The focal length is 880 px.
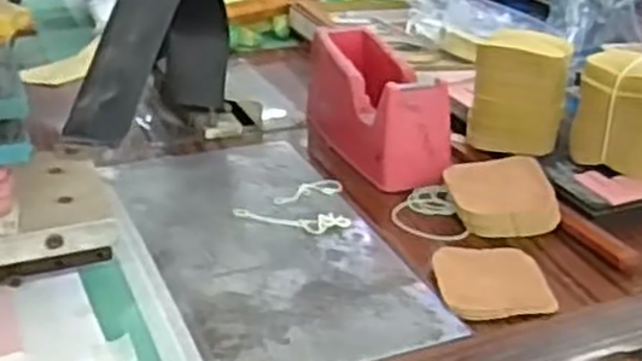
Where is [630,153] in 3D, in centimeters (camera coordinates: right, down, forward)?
(26.2, -2.3, 73.5)

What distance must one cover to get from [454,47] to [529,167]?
0.952 ft

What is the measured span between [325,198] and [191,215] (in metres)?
0.11

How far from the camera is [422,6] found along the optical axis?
45.01 inches

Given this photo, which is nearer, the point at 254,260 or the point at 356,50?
the point at 254,260

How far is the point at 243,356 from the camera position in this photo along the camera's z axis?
0.56 meters

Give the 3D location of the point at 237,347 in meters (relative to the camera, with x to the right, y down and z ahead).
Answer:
(-0.054, 0.108, 0.569)

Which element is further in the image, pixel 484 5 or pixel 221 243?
pixel 484 5

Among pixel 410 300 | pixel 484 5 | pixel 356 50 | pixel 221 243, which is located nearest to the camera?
pixel 410 300

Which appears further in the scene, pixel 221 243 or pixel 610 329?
pixel 221 243

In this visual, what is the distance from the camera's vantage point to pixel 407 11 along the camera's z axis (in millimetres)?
1169

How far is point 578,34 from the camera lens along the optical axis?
100.0 cm

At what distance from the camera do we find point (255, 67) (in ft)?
3.59

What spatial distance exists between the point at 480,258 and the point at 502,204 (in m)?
0.07

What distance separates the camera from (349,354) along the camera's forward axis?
0.56m

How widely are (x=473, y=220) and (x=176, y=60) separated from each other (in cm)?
36.6

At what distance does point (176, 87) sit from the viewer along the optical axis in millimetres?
897

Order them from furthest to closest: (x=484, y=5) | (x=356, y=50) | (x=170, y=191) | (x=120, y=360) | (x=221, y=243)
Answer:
1. (x=484, y=5)
2. (x=356, y=50)
3. (x=170, y=191)
4. (x=221, y=243)
5. (x=120, y=360)

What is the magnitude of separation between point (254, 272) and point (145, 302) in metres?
0.08

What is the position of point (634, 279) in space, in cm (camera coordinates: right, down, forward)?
(23.4, 7.4, 64.3)

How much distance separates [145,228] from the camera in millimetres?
697

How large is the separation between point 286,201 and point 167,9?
0.19 metres

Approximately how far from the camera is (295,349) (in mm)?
568
